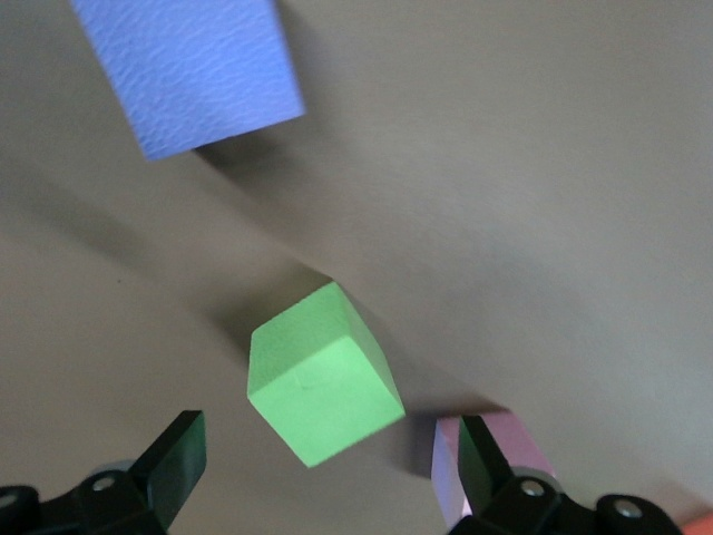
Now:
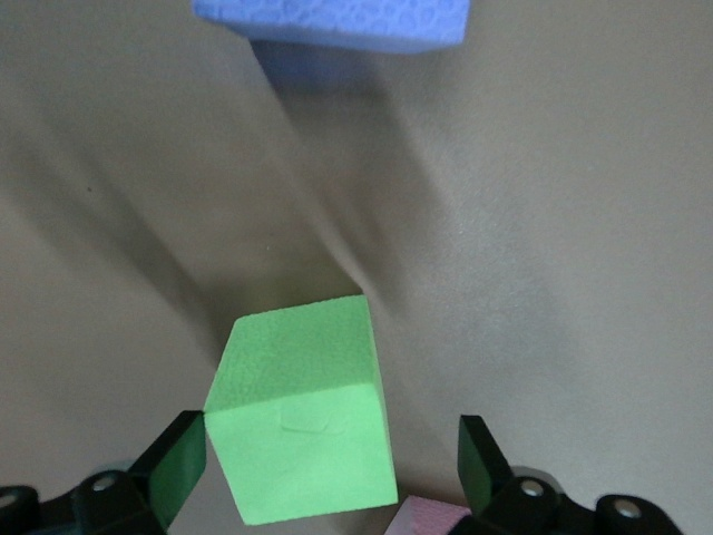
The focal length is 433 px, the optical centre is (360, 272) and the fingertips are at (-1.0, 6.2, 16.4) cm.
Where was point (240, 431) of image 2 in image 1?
[276, 400]
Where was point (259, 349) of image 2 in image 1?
[272, 344]
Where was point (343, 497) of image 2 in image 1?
[365, 423]
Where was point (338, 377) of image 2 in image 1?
[326, 341]
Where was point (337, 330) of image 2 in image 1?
[319, 312]
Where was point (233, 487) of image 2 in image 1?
[288, 441]
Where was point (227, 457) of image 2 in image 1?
[275, 420]
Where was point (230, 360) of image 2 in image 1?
[255, 359]
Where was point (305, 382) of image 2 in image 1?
[306, 352]
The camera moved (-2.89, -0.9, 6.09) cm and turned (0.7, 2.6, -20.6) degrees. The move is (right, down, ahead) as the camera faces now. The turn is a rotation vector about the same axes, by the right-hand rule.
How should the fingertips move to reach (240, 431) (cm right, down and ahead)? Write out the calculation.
Same point in image 1: (276, 400)
Lens distortion: small
Corrected for the turn = (276, 400) rotated by (-0.7, -2.6, 20.6) degrees = (214, 365)
Shift in y = 365 − 431 = -66 px
Pixels from centre = 365 − 272 = 93 px
Depth = (focal length × move down − pixels from centre × move ahead) ÷ shift = (433 × (-0.9) − 93 × 6.09) ÷ (-66) = (-389.7 − 566.37) ÷ (-66) = -956.07 ÷ (-66) = 14.5 cm
Right of the camera = (x − centre x) × depth ÷ focal length = (240 − 360) × 14.5 ÷ 433 = -4.0 cm
Down from the camera = (y − centre y) × depth ÷ focal length = (431 − 272) × 14.5 ÷ 433 = 5.3 cm
Offset = (right, down, depth) − fingertips = (-4.0, 5.3, 14.5) − (-1.0, 6.2, 16.4) = (-3.0, -0.9, -1.9) cm
Between the fingers? maybe
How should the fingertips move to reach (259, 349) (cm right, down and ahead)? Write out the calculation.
Same point in image 1: (272, 344)
Lens distortion: small
Corrected for the turn = (272, 344) rotated by (-0.7, -2.6, 20.6) degrees = (231, 311)
Shift in y = 311 − 349 = -38 px
Pixels from centre = 311 − 272 = 39 px
Depth = (focal length × move down − pixels from centre × move ahead) ÷ shift = (433 × (-0.9) − 39 × 6.09) ÷ (-38) = (-389.7 − 237.51) ÷ (-38) = -627.21 ÷ (-38) = 16.5 cm
Right of the camera = (x − centre x) × depth ÷ focal length = (259 − 360) × 16.5 ÷ 433 = -3.8 cm
Down from the camera = (y − centre y) × depth ÷ focal length = (349 − 272) × 16.5 ÷ 433 = 2.9 cm
Offset = (right, down, depth) − fingertips = (-3.8, 2.9, 16.5) − (-1.0, 6.2, 16.4) = (-2.8, -3.3, 0.1) cm
Between the fingers? no
